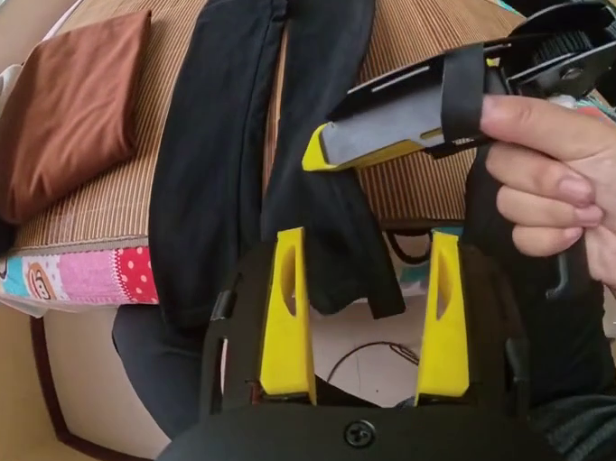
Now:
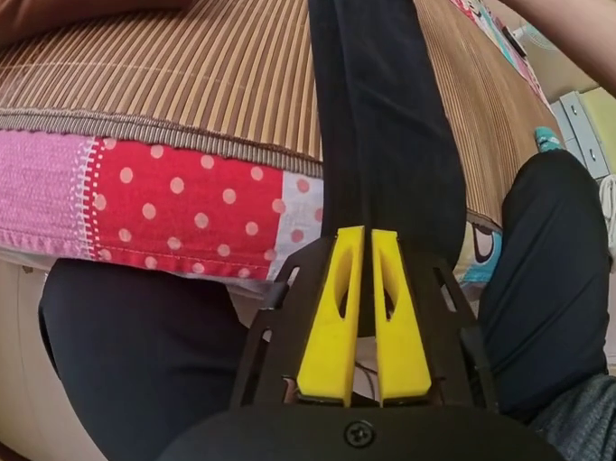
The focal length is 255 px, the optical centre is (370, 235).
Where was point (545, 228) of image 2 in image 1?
[489, 218]
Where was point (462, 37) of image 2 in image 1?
[419, 12]
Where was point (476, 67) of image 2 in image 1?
[437, 40]
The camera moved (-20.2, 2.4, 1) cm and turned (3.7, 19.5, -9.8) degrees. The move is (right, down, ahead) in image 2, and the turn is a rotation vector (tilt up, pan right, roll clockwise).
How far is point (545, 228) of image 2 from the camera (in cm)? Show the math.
In image 1: (489, 218)
Lens distortion: too large to triangulate
Estimated depth: about 30.3 cm
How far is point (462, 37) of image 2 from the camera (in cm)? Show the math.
In image 1: (419, 12)
Lens distortion: too large to triangulate
Estimated depth: about 51.9 cm
